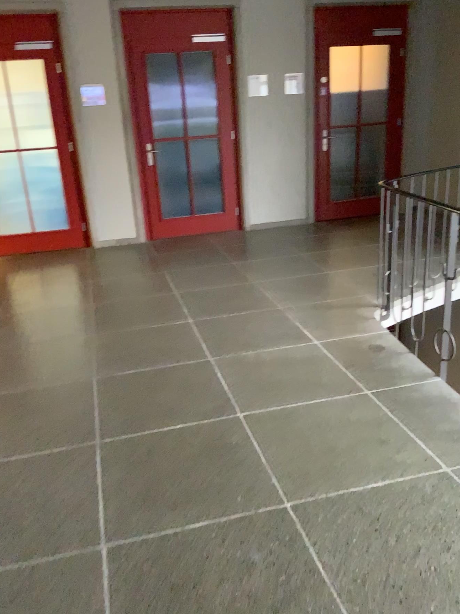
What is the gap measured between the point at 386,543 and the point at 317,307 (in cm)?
232

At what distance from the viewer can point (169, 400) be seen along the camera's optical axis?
2891 mm

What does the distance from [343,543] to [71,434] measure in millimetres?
1376

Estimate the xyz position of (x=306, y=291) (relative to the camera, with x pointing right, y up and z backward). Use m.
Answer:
(0.61, 0.12, -4.39)

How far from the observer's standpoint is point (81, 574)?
1.83 m

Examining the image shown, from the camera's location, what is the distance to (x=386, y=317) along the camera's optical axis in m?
3.58

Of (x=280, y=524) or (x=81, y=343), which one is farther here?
(x=81, y=343)

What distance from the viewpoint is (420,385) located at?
2.93 metres

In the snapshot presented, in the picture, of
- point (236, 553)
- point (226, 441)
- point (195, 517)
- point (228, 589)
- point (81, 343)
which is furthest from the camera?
point (81, 343)

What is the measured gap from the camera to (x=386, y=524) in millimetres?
1974

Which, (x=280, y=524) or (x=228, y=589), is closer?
(x=228, y=589)

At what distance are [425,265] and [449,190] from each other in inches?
23.7

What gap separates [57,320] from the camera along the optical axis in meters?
4.10

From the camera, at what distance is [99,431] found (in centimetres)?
264

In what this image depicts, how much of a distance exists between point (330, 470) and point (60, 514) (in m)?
1.08

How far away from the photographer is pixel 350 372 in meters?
3.10

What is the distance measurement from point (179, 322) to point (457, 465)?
2159 mm

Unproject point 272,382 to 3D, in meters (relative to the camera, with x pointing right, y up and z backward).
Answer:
(0.24, -0.41, -3.02)

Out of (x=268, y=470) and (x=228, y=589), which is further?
(x=268, y=470)

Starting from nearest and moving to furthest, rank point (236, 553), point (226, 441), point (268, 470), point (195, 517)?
point (236, 553) < point (195, 517) < point (268, 470) < point (226, 441)

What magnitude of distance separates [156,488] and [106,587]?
0.49 meters

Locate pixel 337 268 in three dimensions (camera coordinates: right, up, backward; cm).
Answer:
(97, 35, -495)

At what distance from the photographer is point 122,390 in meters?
3.02
